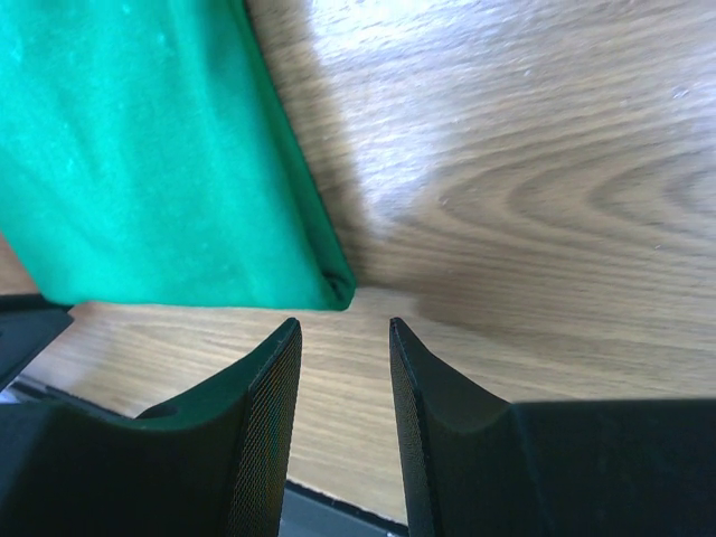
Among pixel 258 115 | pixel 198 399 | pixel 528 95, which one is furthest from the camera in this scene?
pixel 258 115

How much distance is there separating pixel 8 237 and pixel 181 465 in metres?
0.282

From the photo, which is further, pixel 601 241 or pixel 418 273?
pixel 418 273

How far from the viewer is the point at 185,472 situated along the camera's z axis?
55 mm

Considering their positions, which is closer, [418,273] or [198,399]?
[198,399]

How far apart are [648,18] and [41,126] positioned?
0.209m

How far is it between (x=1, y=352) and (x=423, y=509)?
11.35 inches

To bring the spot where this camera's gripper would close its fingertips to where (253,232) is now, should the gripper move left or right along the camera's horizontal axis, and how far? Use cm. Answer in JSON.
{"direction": "left", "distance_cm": 3.1}

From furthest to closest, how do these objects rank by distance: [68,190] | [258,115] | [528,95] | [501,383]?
[68,190]
[501,383]
[258,115]
[528,95]

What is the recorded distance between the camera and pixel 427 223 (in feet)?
0.445

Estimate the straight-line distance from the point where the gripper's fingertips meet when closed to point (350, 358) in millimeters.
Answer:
42

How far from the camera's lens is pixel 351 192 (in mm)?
144

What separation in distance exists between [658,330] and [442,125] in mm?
80

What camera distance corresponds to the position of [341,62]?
0.123 meters

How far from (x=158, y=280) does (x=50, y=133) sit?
0.072m

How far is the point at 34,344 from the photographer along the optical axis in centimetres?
26.7

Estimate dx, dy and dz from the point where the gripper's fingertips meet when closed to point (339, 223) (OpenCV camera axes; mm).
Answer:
(-1, -36, 4)

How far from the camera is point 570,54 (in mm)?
96

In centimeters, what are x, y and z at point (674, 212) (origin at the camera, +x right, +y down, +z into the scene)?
(7.3, -1.4, 10.2)

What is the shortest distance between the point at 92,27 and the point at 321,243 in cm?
10.0

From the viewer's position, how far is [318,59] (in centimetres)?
12.6

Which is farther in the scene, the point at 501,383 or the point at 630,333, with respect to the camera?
the point at 501,383

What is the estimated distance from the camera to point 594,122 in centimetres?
10.0

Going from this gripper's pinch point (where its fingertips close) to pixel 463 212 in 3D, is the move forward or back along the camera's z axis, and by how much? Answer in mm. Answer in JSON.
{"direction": "back", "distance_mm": 21}

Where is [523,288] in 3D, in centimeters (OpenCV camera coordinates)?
(4.8, 0.5, 13.1)

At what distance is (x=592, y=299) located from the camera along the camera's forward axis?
12.2cm

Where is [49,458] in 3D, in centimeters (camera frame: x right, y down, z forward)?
(-2.6, 1.5, 3.6)
